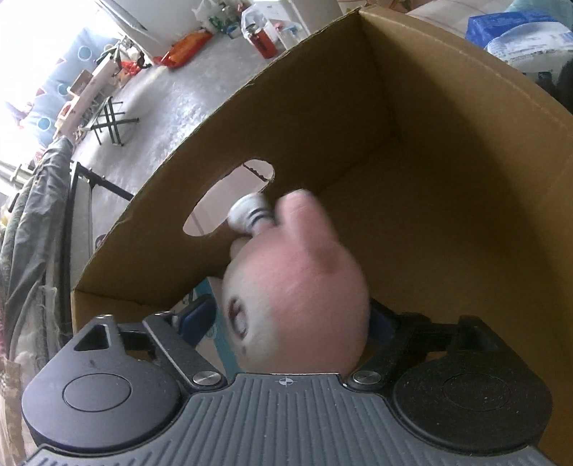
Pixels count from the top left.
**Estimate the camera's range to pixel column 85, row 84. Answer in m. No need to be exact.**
roughly 1.38 m

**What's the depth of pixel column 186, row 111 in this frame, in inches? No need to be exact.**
roughly 48 in

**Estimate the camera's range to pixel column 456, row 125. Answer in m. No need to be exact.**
roughly 0.11 m

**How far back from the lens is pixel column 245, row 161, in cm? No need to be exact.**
roughly 15 cm

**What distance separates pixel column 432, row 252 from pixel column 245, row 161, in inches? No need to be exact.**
roughly 5 in

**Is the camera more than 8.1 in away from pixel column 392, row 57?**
no

